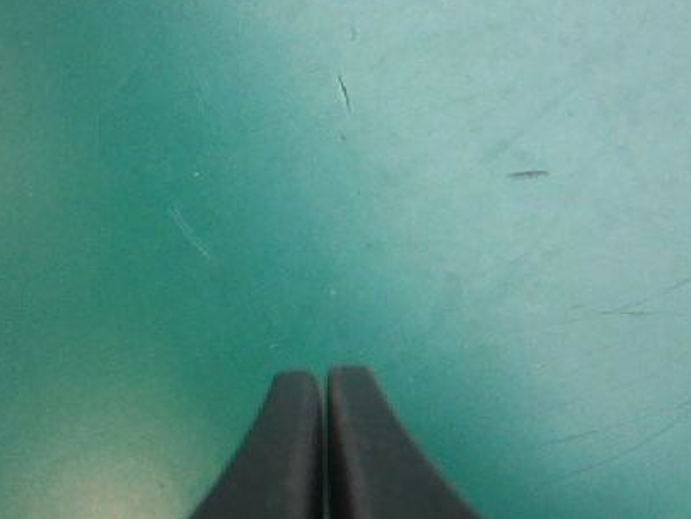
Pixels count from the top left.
1. i need the depth for the spot at (x=142, y=227)
about 20.1 cm
2. Say the depth of the spot at (x=287, y=466).
about 9.0 cm
3. What's the depth to the spot at (x=31, y=145)?
about 20.6 cm
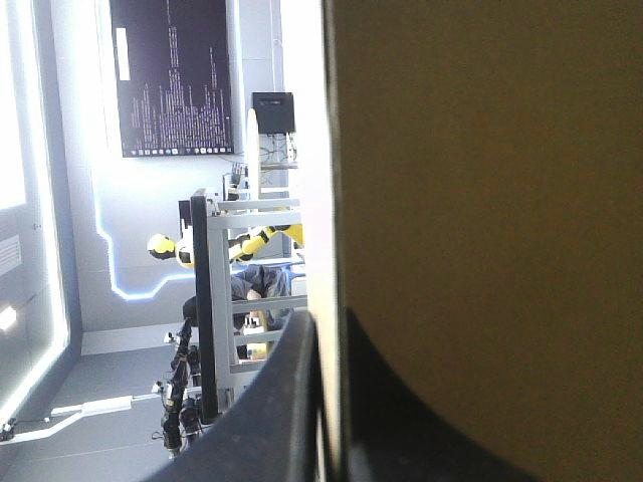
4. i need the depth for the spot at (x=81, y=100)
about 557.4 cm
5. Say the depth of the spot at (x=229, y=392).
about 189.0 cm
6. What's the depth to the spot at (x=182, y=208)?
about 583.4 cm
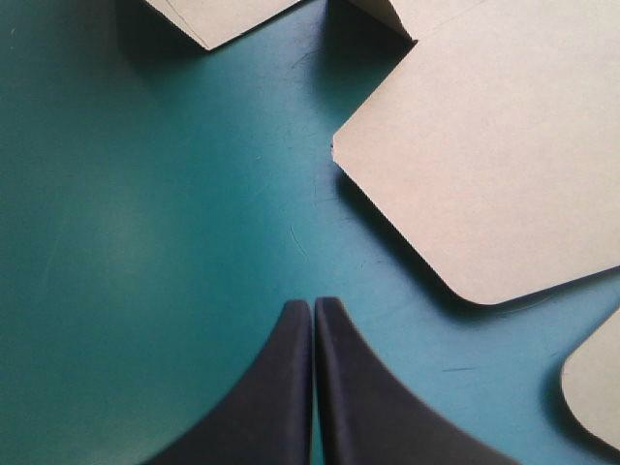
7. i need the depth for the spot at (x=240, y=75)
about 30.8 cm
8. Say the depth of the spot at (x=542, y=114).
about 27.7 cm
9. What's the depth to the spot at (x=273, y=311)?
about 23.4 cm
